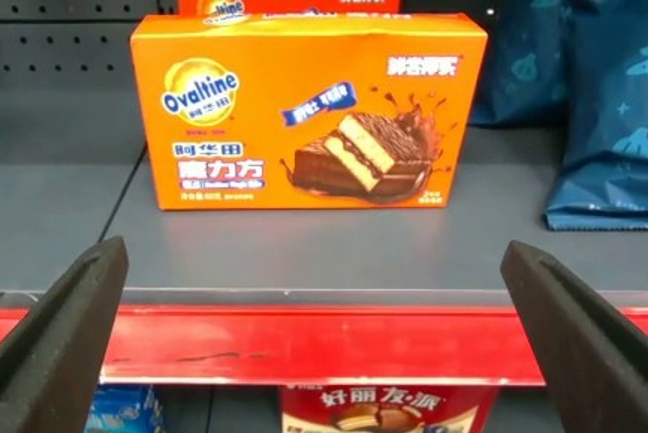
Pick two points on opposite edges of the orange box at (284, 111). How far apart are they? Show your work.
Real span ≈ 18.0 cm
Opposite edges: (142, 111), (467, 111)
Span in pixels = 467 − 142 = 325 px
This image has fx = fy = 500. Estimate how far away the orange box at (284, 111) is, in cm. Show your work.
Distance = focal length × real span / span in pixels = 500 × 18.0 / 325 = 27.7 cm
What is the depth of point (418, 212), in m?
0.309
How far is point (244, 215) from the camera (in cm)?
30.5
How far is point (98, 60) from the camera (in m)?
0.461
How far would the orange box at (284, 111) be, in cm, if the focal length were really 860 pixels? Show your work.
Distance = focal length × real span / span in pixels = 860 × 18.0 / 325 = 47.6 cm
